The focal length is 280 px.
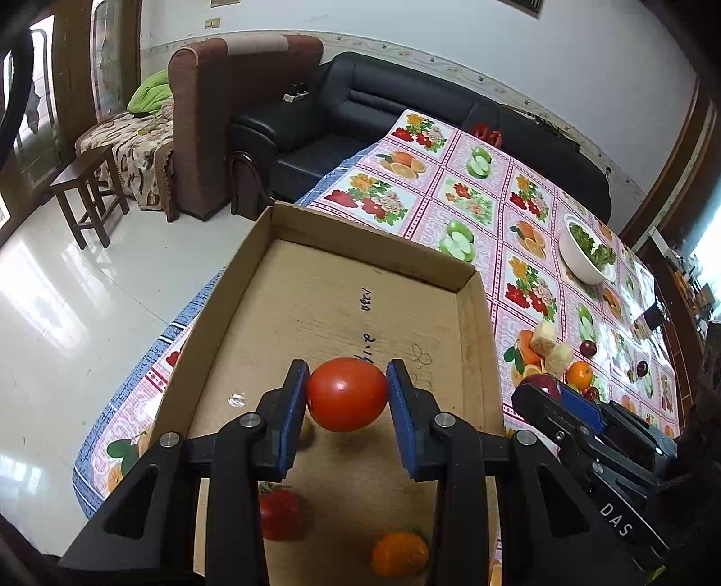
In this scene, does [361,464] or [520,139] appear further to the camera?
[520,139]

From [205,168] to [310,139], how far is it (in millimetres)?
527

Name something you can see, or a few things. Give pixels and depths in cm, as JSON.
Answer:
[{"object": "shallow cardboard box", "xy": [374, 266], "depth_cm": 26.5}, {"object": "red tomato", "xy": [347, 393], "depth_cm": 10.4}, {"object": "smaller tomato", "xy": [280, 514], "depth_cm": 10.5}]

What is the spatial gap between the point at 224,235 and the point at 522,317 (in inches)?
53.46

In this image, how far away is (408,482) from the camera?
0.153 meters

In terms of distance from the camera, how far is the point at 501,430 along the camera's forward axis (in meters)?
0.154

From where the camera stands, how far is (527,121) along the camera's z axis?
3.476 feet

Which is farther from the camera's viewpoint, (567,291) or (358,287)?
(567,291)

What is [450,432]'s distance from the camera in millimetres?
72

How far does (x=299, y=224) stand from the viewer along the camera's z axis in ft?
0.796

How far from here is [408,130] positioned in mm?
445

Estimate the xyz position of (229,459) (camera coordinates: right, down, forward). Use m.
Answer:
(-0.032, 0.044, 0.061)

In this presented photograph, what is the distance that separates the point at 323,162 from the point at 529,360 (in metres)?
1.123

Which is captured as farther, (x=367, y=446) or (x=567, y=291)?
(x=567, y=291)

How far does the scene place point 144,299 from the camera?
1.007 metres

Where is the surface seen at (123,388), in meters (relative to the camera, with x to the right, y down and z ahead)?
(-0.169, 0.070, 0.151)

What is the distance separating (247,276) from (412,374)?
0.153 metres

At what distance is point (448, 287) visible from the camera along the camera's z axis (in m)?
0.268
